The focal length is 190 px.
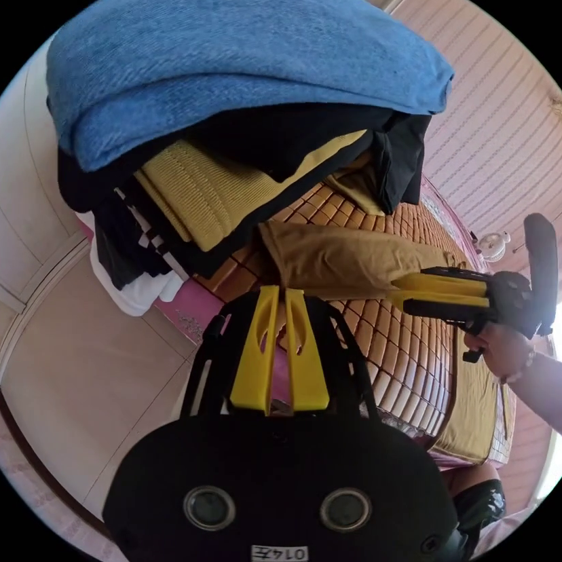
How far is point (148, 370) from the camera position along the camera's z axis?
1.655 feet

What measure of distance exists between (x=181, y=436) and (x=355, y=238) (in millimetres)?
274

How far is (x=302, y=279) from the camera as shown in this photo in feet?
0.630

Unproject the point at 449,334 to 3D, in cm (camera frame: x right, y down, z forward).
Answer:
(31.7, 10.0, 26.6)

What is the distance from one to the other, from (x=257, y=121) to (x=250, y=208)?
1.87 inches

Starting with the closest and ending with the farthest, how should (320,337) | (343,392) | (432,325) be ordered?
1. (343,392)
2. (320,337)
3. (432,325)

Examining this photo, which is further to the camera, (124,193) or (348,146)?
(348,146)

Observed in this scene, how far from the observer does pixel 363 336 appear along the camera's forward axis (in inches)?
7.33

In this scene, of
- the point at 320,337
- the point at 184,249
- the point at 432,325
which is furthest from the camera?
the point at 432,325

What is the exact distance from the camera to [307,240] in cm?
21.9

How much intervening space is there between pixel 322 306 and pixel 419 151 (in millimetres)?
413

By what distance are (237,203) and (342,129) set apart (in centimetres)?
6.9

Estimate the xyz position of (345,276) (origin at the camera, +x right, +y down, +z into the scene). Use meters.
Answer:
(0.075, -0.005, 0.216)

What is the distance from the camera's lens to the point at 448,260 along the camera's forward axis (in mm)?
416

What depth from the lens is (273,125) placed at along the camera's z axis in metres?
0.063

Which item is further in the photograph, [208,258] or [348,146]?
[348,146]

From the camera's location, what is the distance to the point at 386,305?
0.222 m

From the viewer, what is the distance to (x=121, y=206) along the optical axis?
0.099 m

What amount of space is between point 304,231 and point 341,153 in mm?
98

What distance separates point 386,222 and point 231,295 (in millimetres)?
327

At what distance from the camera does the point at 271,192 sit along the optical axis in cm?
10.7

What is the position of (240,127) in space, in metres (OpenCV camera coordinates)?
(-0.017, -0.063, 0.063)

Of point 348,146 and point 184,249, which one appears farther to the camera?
point 348,146
